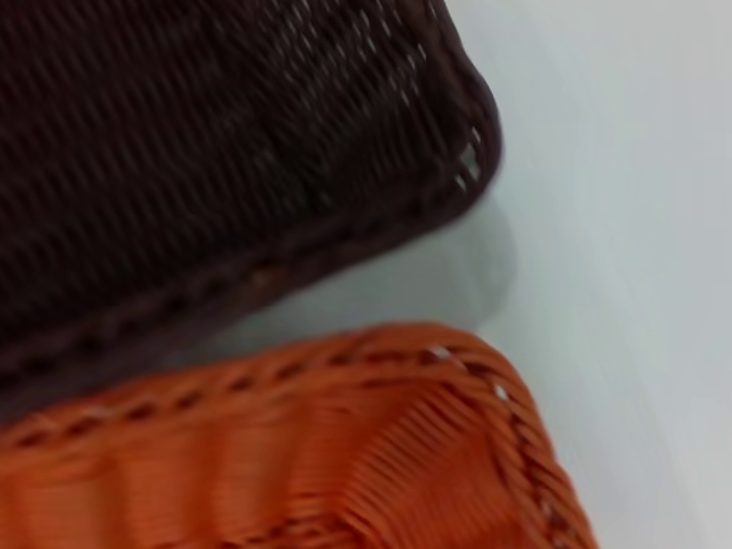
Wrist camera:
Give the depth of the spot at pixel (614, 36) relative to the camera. 40.5 centimetres
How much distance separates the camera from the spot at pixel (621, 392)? 35.1 centimetres
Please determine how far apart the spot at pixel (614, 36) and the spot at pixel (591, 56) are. 1.8 centimetres
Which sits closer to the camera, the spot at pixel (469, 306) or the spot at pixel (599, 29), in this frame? the spot at pixel (469, 306)
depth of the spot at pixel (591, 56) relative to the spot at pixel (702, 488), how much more 5.4 centimetres
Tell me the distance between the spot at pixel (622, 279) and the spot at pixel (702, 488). 9.0 centimetres
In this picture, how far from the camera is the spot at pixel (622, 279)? 36.6 centimetres
